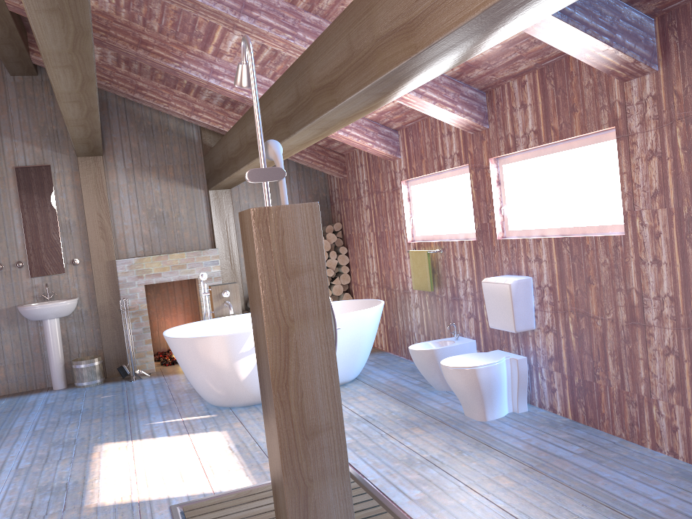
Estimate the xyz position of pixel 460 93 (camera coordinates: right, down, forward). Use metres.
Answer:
(0.80, -1.16, 4.47)

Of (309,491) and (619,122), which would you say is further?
(619,122)

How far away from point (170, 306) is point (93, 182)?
216 centimetres

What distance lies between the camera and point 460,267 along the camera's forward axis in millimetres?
5175

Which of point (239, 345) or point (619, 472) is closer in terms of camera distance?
point (619, 472)

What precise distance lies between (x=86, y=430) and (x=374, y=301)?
2712 millimetres

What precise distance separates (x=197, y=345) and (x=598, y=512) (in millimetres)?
3207

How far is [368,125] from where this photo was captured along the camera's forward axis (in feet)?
19.3

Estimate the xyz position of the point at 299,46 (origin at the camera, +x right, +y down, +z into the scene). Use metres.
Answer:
(-0.29, -1.36, 4.09)

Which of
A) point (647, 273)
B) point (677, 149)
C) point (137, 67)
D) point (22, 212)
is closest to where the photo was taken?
point (677, 149)

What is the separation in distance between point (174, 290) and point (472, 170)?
16.9ft

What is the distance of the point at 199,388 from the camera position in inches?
208

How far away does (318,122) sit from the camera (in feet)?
11.9

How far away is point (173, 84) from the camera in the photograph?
21.8 ft

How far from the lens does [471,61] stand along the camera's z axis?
13.5 feet

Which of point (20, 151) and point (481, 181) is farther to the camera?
point (20, 151)

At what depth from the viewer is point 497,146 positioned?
176 inches

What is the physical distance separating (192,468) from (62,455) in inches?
47.3

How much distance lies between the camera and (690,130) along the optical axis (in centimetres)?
296

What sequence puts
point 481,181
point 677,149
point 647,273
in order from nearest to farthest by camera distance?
point 677,149, point 647,273, point 481,181

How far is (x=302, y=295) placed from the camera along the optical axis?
93.1 inches

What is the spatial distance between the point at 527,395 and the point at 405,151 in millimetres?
2502

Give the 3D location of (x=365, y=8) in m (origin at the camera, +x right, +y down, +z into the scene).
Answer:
(0.09, -1.08, 2.76)
